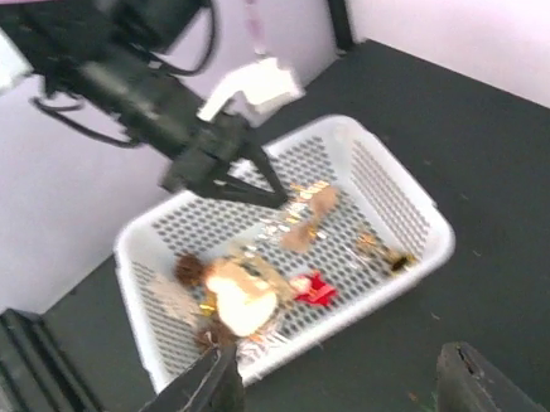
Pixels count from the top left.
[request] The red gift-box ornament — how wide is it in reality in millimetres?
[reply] 45 millimetres.
